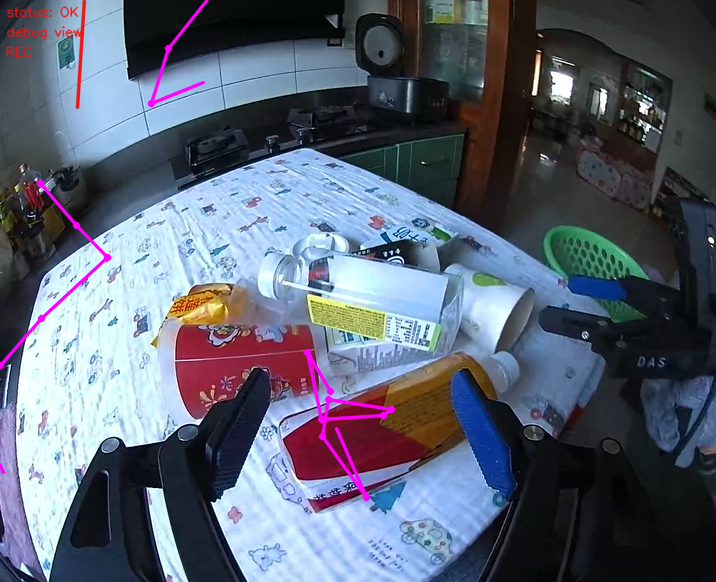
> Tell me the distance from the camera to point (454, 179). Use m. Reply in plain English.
Point (454, 179) appears at a camera distance of 1.219 metres.
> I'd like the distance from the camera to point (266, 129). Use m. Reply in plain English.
By my estimate, point (266, 129) is 1.013 metres from the camera.
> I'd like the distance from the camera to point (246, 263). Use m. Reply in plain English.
Point (246, 263) appears at a camera distance of 0.369 metres.
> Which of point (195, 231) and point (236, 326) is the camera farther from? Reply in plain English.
Comparing how far point (195, 231) and point (236, 326) are from the camera, the farther is point (195, 231).
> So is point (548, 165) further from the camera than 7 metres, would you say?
No.
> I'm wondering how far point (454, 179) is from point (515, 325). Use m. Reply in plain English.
Point (454, 179) lies at a distance from point (515, 325) of about 1.140 metres.
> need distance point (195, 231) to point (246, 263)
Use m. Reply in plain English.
As the crow flies, point (195, 231) to point (246, 263) is 0.162 metres.
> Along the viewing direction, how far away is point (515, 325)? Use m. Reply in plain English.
The distance from the camera to point (515, 325) is 0.254 metres.
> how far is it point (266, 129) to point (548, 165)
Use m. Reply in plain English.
Between point (266, 129) and point (548, 165), the distance is 3.627 metres.
